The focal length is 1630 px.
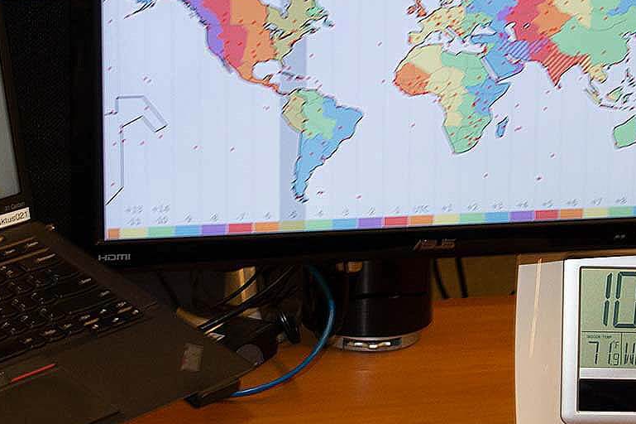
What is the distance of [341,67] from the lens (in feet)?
4.34

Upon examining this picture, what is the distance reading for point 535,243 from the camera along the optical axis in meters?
1.36

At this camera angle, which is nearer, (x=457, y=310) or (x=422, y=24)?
(x=422, y=24)

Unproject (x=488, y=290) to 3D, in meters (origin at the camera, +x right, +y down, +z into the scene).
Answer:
(0.27, 0.12, 2.53)

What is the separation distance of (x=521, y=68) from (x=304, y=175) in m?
0.20

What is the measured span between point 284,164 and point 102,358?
0.70 feet

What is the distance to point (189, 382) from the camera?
1.32 meters

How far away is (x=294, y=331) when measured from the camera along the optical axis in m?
1.57

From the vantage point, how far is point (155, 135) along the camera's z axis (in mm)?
1322

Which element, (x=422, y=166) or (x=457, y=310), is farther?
(x=457, y=310)

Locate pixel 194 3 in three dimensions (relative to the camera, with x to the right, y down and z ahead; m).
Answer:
(-0.10, -0.16, 1.30)

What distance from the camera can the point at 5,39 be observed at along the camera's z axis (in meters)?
1.39

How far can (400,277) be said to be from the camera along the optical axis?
158 cm

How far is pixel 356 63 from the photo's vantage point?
4.35 feet

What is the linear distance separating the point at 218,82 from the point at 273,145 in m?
0.07

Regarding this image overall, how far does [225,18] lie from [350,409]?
1.25ft

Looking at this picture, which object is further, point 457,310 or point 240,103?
point 457,310

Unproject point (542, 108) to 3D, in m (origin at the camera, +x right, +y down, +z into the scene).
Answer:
(0.19, -0.09, 1.34)

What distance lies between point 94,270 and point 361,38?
302mm

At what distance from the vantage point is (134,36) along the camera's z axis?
51.3 inches

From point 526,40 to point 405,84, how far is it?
0.11 meters
